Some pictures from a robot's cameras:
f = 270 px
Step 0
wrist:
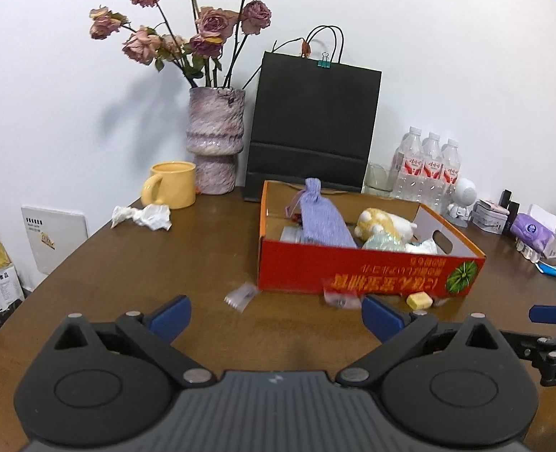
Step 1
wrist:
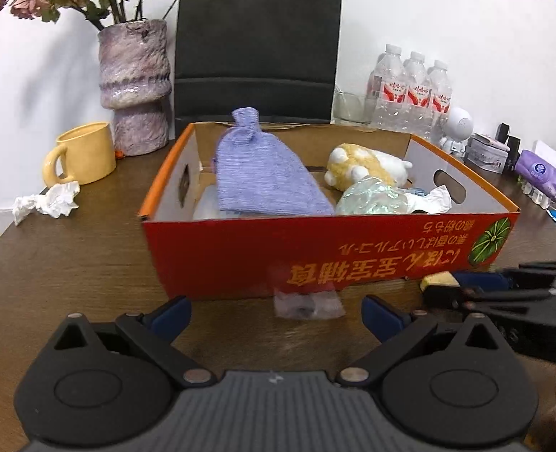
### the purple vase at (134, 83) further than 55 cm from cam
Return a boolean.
False

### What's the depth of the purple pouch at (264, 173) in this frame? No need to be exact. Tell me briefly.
Estimated at 20 cm.

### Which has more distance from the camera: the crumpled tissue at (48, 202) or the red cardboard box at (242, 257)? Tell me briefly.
The crumpled tissue is more distant.

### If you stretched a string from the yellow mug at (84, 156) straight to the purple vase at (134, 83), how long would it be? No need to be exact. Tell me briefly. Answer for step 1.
They're about 14 cm apart.

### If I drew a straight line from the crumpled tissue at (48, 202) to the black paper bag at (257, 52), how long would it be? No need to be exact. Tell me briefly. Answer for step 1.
Straight line: 36 cm.

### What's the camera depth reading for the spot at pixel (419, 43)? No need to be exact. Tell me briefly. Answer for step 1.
Depth: 43 cm.

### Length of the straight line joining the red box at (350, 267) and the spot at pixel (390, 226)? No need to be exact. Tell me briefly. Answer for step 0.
Somewhere around 16 cm.

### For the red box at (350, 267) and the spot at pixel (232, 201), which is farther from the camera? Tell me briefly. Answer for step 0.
The spot at pixel (232, 201) is further.

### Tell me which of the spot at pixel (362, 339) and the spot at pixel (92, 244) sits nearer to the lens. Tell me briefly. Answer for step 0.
The spot at pixel (362, 339) is closer.

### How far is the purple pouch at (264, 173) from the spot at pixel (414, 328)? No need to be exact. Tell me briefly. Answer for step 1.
Best guess: 15 cm.

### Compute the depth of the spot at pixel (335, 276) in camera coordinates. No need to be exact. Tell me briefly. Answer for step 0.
Looks like 30 cm.

